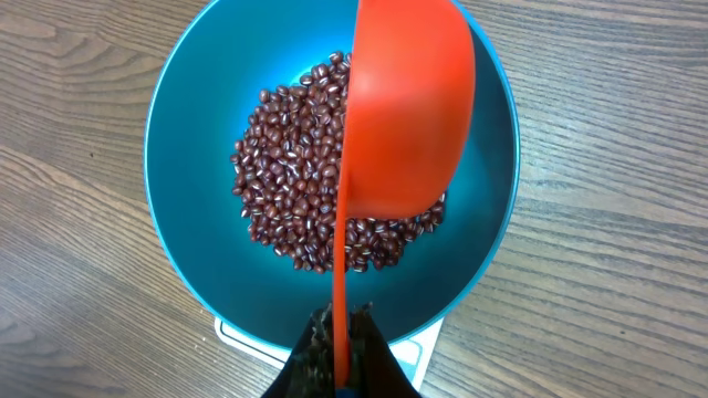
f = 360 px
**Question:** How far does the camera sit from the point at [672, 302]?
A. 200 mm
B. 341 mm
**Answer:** A.

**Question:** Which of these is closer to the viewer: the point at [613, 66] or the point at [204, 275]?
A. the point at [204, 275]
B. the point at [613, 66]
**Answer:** A.

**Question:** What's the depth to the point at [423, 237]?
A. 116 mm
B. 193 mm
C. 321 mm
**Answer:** B.

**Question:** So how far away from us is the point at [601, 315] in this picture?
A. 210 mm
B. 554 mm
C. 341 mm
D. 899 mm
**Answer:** A.

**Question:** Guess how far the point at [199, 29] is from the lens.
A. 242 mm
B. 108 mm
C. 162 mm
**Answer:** C.

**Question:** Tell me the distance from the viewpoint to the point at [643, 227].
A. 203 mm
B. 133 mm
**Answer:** A.

